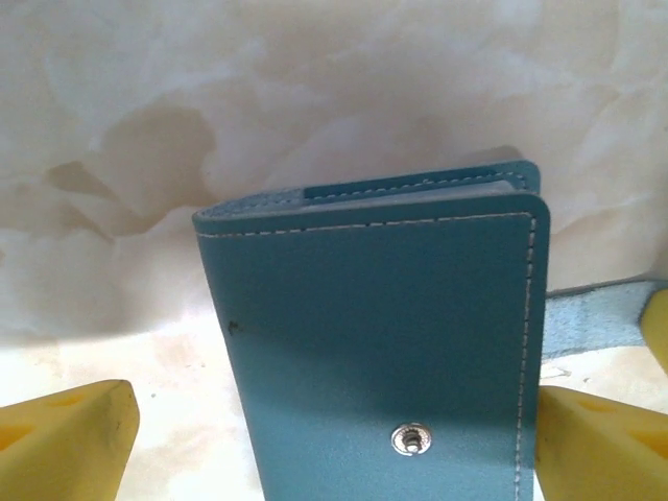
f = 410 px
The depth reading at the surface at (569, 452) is 3.0 in.
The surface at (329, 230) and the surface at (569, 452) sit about 2.4 in from each other.
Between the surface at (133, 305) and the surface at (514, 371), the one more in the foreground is the surface at (514, 371).
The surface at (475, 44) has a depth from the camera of 3.6 in.
